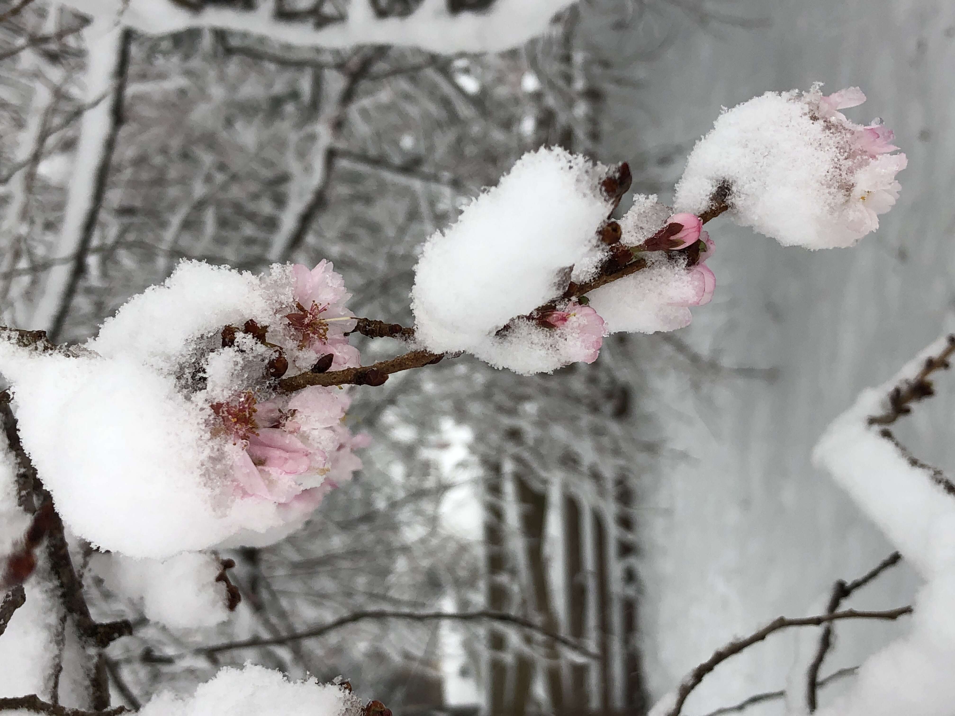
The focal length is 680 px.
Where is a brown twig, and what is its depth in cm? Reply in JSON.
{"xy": [391, 613], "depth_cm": 25.2}
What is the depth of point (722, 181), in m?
0.156
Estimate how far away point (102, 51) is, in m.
0.343
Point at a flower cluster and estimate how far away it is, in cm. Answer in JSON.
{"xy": [301, 418], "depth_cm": 16.1}
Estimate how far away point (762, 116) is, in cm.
15.9
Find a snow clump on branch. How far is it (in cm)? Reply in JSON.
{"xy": [549, 268], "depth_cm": 13.5}
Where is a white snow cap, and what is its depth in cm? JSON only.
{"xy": [795, 168], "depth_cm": 15.1}
